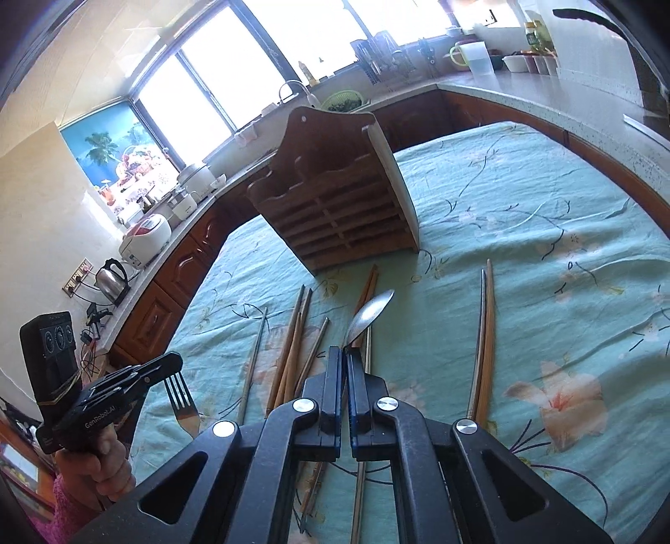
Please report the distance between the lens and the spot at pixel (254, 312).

About 31.8 centimetres

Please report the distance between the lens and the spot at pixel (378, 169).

About 19.3 centimetres

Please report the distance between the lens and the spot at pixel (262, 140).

About 153.0 centimetres

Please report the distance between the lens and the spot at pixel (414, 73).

About 101.9 centimetres

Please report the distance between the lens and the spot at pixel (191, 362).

About 32.0 centimetres

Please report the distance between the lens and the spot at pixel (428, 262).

About 23.0 centimetres

